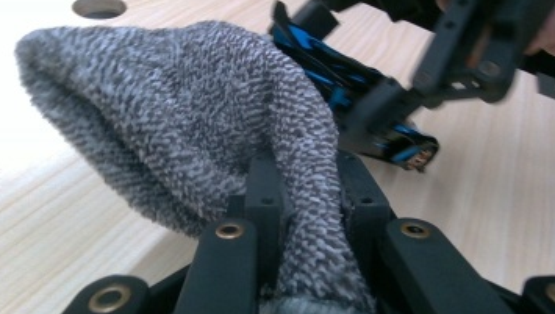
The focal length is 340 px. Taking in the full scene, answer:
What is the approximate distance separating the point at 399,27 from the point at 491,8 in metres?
0.315

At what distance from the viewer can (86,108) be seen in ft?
0.344

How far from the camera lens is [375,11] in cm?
44.1

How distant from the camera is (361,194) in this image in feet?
0.263

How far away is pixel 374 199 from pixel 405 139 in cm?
14.7

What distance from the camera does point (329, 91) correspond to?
156 millimetres

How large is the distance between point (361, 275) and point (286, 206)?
0.024 meters

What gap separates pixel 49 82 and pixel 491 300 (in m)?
0.120

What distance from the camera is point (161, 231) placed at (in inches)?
7.64

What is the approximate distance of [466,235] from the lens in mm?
233

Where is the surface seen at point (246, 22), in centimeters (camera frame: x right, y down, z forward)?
(-3.3, -14.3, 36.1)

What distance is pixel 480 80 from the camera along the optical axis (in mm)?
129

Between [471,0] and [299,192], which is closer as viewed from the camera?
[299,192]

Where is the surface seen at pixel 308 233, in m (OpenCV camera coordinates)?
(0.007, 0.018, 0.078)

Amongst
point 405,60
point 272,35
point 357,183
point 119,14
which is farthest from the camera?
point 405,60

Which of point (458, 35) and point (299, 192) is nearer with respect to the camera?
point (299, 192)

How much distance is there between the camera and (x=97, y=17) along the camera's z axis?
323 millimetres

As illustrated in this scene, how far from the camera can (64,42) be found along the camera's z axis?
9.4cm

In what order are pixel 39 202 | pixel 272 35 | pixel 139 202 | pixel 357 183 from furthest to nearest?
1. pixel 39 202
2. pixel 272 35
3. pixel 139 202
4. pixel 357 183

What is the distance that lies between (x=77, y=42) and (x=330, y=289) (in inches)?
3.69

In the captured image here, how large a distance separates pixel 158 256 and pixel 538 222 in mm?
266

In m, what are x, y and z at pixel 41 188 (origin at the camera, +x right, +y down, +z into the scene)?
(-0.140, 0.019, 0.197)
